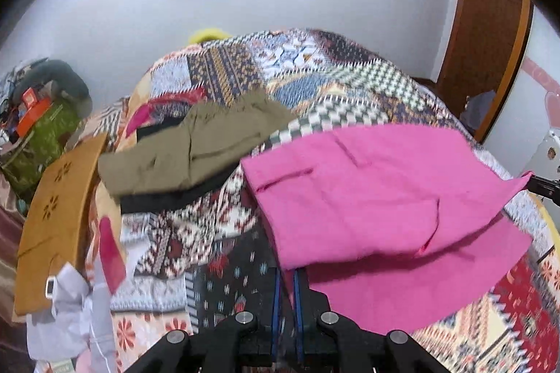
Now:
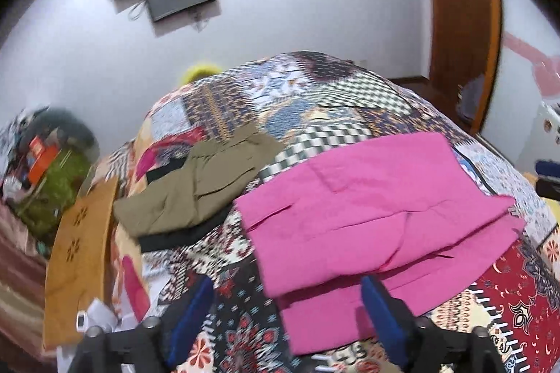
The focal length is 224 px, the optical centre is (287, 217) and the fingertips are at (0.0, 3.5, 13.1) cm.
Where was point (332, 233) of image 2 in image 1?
[359, 207]
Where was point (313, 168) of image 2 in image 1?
[334, 138]
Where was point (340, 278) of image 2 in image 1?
[369, 260]
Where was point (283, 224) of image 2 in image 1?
[301, 189]
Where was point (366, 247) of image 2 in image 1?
[398, 227]
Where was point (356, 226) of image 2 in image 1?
[383, 203]
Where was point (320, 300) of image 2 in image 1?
[341, 286]
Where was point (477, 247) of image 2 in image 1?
[494, 253]
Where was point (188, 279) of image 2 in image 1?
[171, 249]
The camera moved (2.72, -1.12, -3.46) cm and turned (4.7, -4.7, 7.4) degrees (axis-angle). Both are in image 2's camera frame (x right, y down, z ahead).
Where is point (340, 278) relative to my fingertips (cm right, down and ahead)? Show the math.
In image 1: (369, 260)
Lens distortion: small
Without the rotation = (369, 260) rotated by (-4.7, 4.7, -7.4) degrees = (399, 268)
Shift in x = 399 - 340 = 59 px
Pixels from centre = 399 - 287 = 112 px
Depth = (focal length · move right - pixels from centre · move ahead) / shift = (224 · 2.72 - 112 · (-3.46)) / 59 = (609.28 - (-387.52)) / 59 = 996.8 / 59 = 16.9 cm
Right of the camera ≈ 4.2 cm
Down from the camera ≈ 4.8 cm
From the fingertips = (right, down, depth) - fingertips = (4.2, 4.8, 16.9) - (0.0, 3.5, 13.1) = (4.2, 1.3, 3.8) cm
Is that point where the fingertips would close? no
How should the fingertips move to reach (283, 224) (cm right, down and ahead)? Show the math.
In image 1: (301, 189)
Lens distortion: small
Without the rotation = (301, 189) rotated by (-4.7, 4.7, -7.4) degrees = (317, 205)
Shift in x = 317 - 283 = 34 px
Pixels from centre = 317 - 287 = 30 px
Depth = (focal length · move right - pixels from centre · move ahead) / shift = (224 · 2.72 - 30 · (-3.46)) / 34 = (609.28 - (-103.8)) / 34 = 713.08 / 34 = 21.0 cm
Right of the camera = (x - centre x) · depth / focal length = (283 - 287) · 21.0 / 224 = -0.4 cm
Down from the camera = (y - centre y) · depth / focal length = (224 - 217) · 21.0 / 224 = 0.7 cm
From the fingertips = (right, down, depth) - fingertips = (-0.4, 0.7, 21.0) - (0.0, 3.5, 13.1) = (-0.4, -2.8, 7.9) cm
Is that point where the fingertips would close? no
